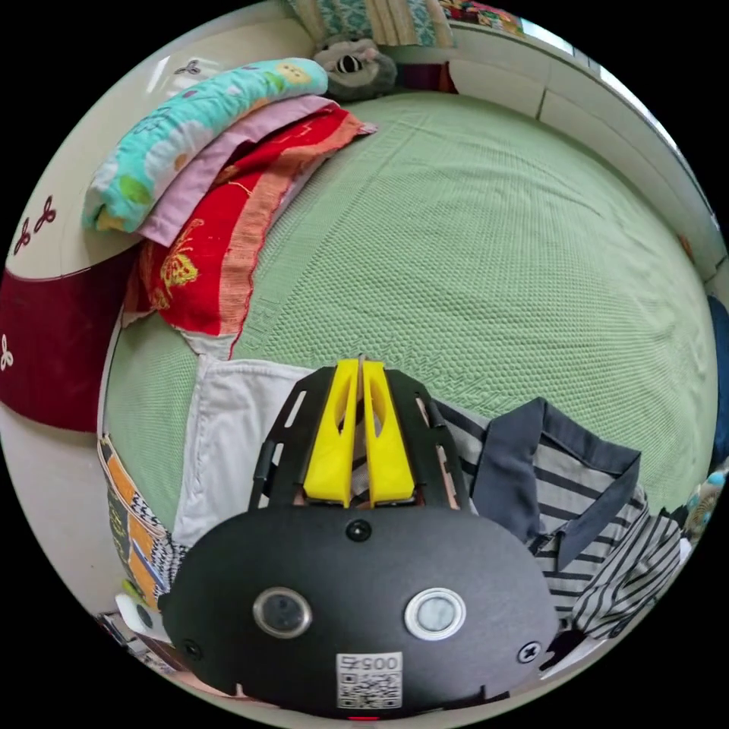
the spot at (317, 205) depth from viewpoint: 27.9 cm
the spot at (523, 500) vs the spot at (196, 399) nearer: The spot at (523, 500)
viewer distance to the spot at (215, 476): 22.0 cm
